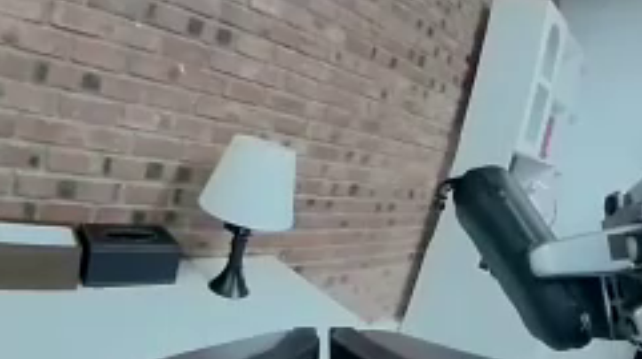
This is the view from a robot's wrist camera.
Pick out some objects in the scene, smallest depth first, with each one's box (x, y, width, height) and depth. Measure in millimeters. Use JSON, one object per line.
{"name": "black box", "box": [77, 223, 104, 64], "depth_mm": 750}
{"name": "white table lamp", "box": [200, 136, 96, 162], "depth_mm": 838}

